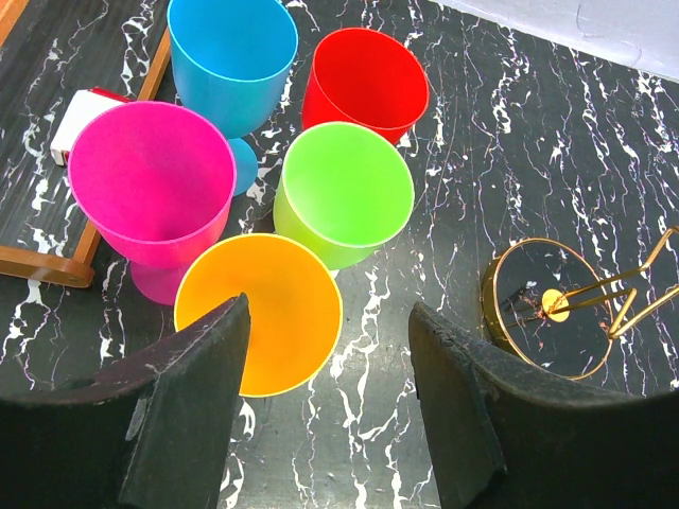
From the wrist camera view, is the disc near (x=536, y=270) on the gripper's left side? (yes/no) no
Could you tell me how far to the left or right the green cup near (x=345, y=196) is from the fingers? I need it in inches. right 0.4 inches
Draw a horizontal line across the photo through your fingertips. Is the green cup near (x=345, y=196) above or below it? above
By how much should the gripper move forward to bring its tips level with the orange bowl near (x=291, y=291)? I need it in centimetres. about 6.7 centimetres
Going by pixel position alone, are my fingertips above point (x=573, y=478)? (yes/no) yes
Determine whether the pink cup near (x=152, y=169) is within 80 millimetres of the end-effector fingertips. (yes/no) no
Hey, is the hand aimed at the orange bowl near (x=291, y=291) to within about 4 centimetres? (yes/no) no
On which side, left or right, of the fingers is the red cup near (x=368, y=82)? right
